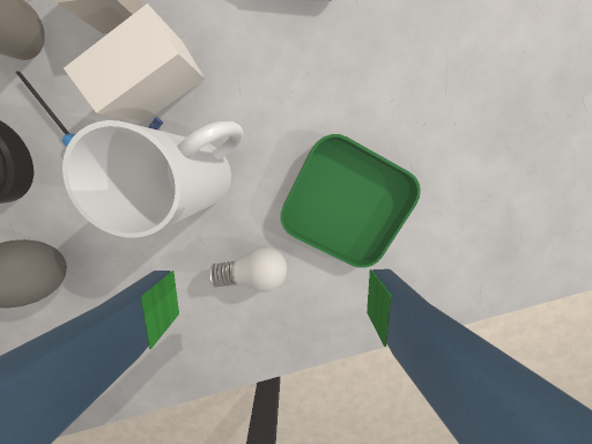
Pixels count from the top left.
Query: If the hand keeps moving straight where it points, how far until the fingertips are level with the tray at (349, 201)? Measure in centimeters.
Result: 14.9
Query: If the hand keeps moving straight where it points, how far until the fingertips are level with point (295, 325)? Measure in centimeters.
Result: 15.7
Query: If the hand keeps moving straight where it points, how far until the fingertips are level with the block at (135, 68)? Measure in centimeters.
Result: 9.8
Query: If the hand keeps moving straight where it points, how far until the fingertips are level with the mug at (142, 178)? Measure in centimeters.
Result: 10.8
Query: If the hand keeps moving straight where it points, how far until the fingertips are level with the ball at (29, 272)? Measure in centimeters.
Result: 10.7
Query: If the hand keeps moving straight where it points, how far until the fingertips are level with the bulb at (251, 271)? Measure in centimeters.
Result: 11.2
